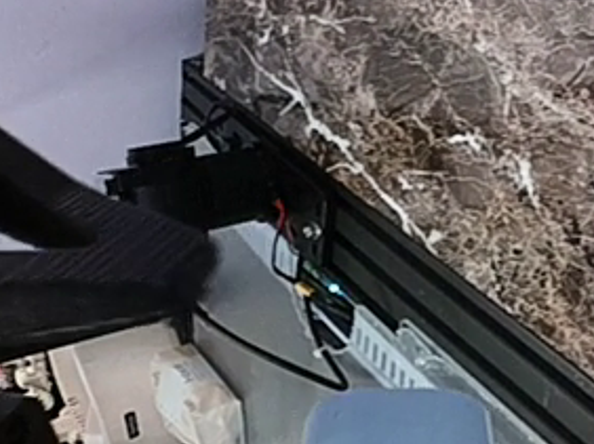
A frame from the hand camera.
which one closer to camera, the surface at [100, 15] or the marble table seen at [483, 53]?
That's the marble table seen at [483, 53].
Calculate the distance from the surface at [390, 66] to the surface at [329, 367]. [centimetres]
Just about 26.1 cm.
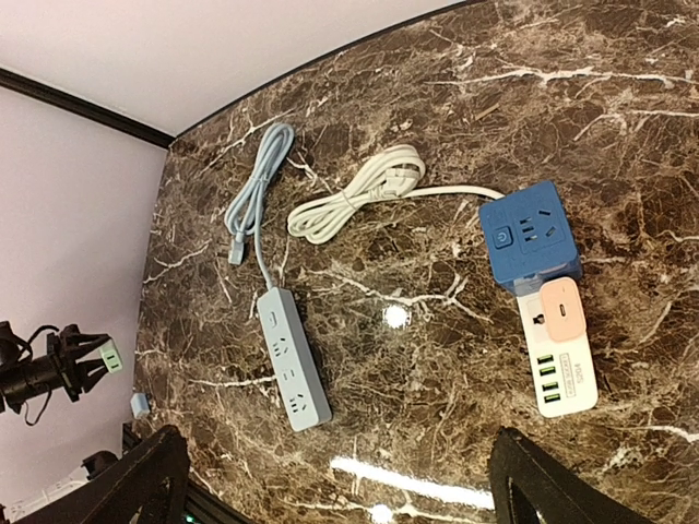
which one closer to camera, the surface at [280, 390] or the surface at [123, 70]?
That's the surface at [280, 390].
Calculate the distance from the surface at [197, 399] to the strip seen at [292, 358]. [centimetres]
Just about 26.5 cm.
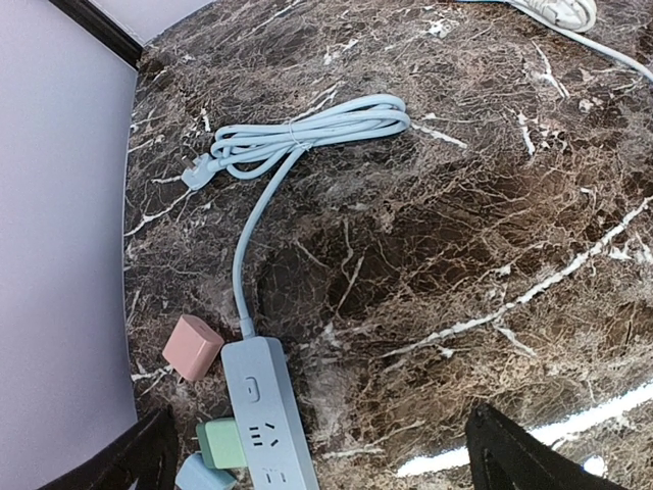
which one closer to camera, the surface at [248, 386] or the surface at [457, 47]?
That's the surface at [248, 386].
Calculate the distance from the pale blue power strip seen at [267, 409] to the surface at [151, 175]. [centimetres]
Just about 29.1 cm.
